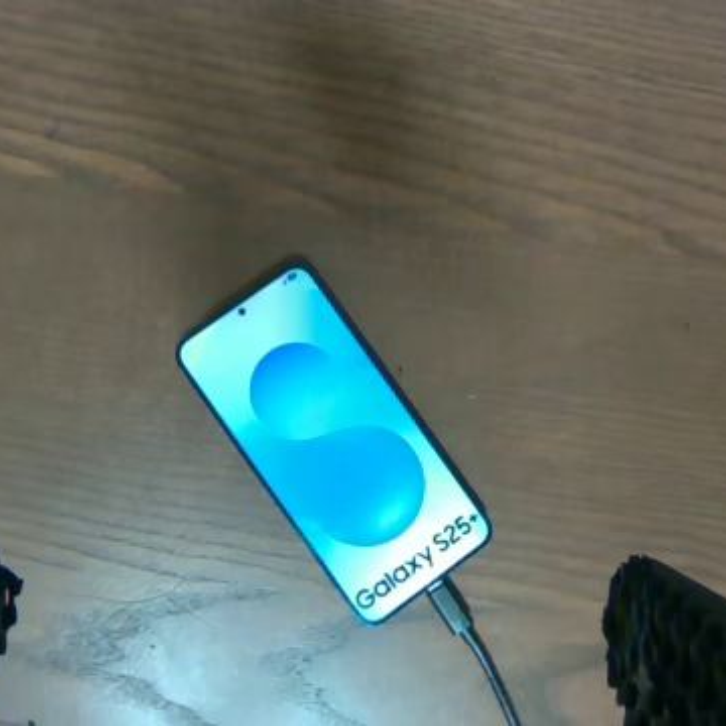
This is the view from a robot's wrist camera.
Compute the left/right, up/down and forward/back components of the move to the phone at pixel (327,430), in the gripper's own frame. 9 millimeters to the right, 87 millimeters down and 185 millimeters forward.
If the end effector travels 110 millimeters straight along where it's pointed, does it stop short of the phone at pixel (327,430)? Yes.
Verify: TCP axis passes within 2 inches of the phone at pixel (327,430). No.
